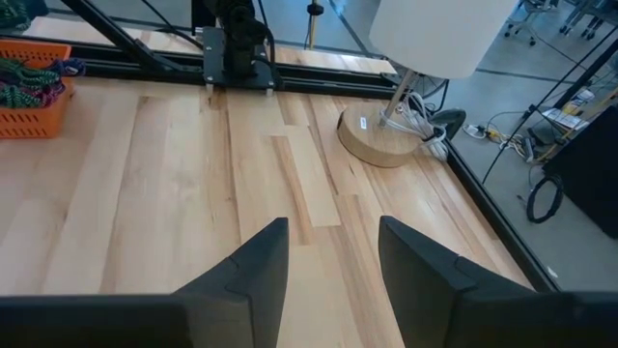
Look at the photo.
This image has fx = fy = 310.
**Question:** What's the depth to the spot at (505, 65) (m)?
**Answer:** 3.624 m

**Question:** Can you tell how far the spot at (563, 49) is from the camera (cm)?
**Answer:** 415.9 cm

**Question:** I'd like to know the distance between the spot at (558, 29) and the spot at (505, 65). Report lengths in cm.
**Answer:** 193.4 cm

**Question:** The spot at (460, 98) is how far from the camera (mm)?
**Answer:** 2770 mm

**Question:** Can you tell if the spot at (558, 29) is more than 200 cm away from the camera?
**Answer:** Yes

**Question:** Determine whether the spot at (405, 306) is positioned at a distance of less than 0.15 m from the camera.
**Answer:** Yes

